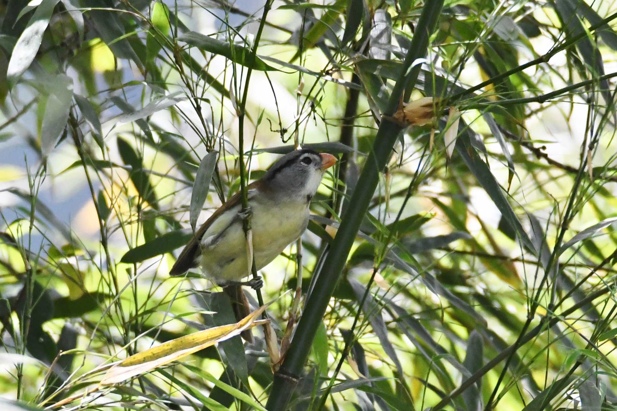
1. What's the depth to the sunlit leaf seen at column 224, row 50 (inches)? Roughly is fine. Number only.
24
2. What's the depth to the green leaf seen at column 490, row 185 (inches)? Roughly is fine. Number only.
24
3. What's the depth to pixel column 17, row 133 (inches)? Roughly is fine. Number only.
33
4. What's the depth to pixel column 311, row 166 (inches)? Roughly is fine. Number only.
31
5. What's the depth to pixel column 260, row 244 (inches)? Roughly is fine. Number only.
30
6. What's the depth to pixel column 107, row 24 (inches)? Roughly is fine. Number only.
27
